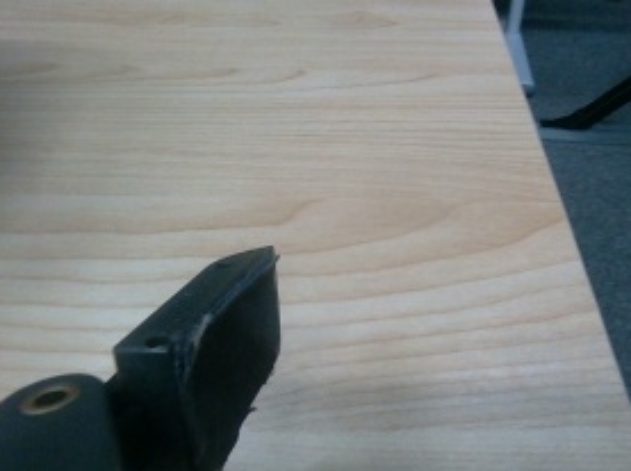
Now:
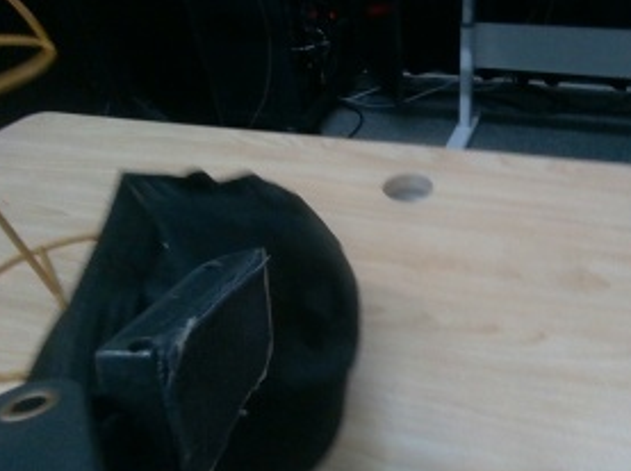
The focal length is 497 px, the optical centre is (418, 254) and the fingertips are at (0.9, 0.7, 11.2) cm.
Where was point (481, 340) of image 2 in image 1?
[210, 83]
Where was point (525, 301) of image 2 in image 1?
[280, 43]
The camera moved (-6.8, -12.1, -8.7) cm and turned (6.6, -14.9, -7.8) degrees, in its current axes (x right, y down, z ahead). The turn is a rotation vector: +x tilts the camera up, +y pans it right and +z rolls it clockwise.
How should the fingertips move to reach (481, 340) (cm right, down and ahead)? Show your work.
Same point in image 1: (210, 83)
Lens distortion: small
Corrected for the turn = (210, 83) rotated by (-6.6, 14.9, 7.8) degrees = (372, 138)
Disparity in y = 138 - 340 = -202 px
Pixels from centre = 138 - 254 = -116 px
Depth = (focal length * move down - pixels from centre * move ahead) / disparity = (497 * (-12.1) - (-116) * (-8.7)) / (-202) = (-6013.7 - 1009.2) / (-202) = -7022.9 / (-202) = 34.8 cm
Right of the camera = (x - centre x) * depth / focal length = (481 - 418) * 34.8 / 497 = 4.4 cm
Down from the camera = (y - centre y) * depth / focal length = (340 - 254) * 34.8 / 497 = 6.0 cm
From the fingertips = (right, down, depth) - fingertips = (4.4, 6.0, 34.8) - (0.9, 0.7, 11.2) = (3.5, 5.3, 23.6) cm
Between the fingers? no
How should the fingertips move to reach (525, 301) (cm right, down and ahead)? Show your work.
Same point in image 1: (280, 43)
Lens distortion: small
Corrected for the turn = (280, 43) rotated by (-6.6, 14.9, 7.8) degrees = (439, 106)
Disparity in y = 106 - 301 = -195 px
Pixels from centre = 106 - 254 = -148 px
Depth = (focal length * move down - pixels from centre * move ahead) / disparity = (497 * (-12.1) - (-148) * (-8.7)) / (-195) = (-6013.7 - 1287.6) / (-195) = -7301.3 / (-195) = 37.4 cm
Right of the camera = (x - centre x) * depth / focal length = (525 - 418) * 37.4 / 497 = 8.1 cm
Down from the camera = (y - centre y) * depth / focal length = (301 - 254) * 37.4 / 497 = 3.5 cm
From the fingertips = (right, down, depth) - fingertips = (8.1, 3.5, 37.4) - (0.9, 0.7, 11.2) = (7.2, 2.8, 26.2) cm
Between the fingers? no
